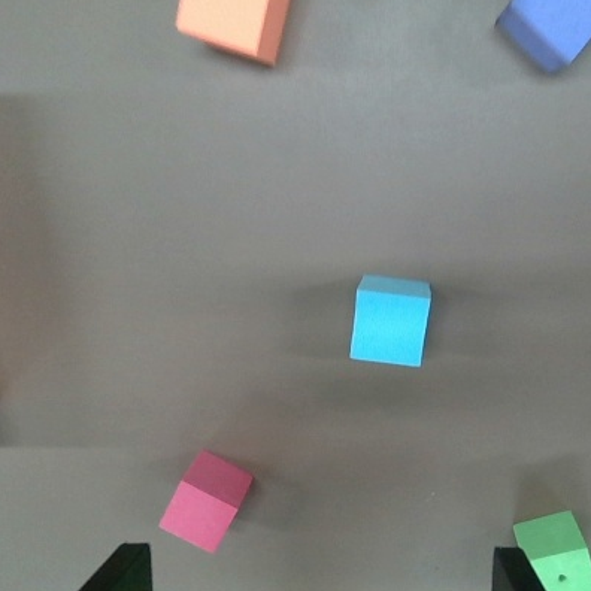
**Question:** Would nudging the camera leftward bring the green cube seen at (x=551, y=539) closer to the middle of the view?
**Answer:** no

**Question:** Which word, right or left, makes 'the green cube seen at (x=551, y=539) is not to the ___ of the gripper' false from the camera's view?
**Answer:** right

